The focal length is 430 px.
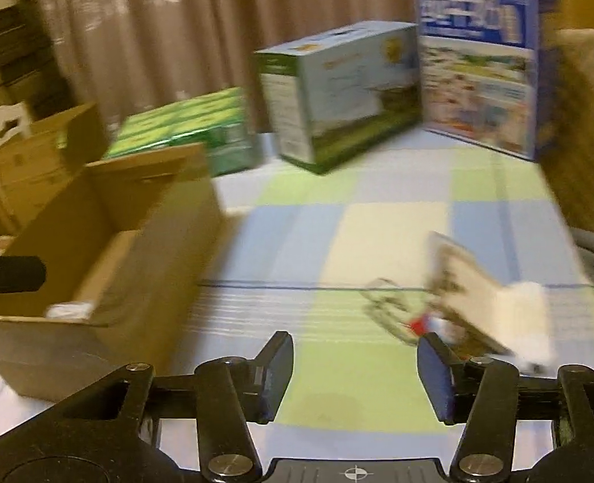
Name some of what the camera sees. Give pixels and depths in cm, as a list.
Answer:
- open brown cardboard box [167,210]: 45.4 cm

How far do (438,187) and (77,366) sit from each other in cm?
52.2

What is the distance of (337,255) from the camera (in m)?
0.525

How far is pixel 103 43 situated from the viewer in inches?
66.47

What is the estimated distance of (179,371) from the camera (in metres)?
0.420

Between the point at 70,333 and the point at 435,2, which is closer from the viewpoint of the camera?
the point at 70,333

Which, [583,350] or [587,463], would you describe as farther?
[583,350]

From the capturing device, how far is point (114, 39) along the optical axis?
5.467 ft

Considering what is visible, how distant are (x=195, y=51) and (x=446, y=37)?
1.328m

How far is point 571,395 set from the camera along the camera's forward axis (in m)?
0.067

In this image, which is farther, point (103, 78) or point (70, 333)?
point (103, 78)

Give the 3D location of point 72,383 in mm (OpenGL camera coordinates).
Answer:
(-225, -138, -365)

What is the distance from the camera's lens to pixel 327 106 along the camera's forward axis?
647 mm

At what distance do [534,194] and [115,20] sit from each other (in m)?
1.834

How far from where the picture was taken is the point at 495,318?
0.378m

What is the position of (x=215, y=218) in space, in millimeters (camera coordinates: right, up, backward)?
(-116, 32, -596)

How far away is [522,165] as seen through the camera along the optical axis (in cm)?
60.5

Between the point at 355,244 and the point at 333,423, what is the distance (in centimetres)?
25.0
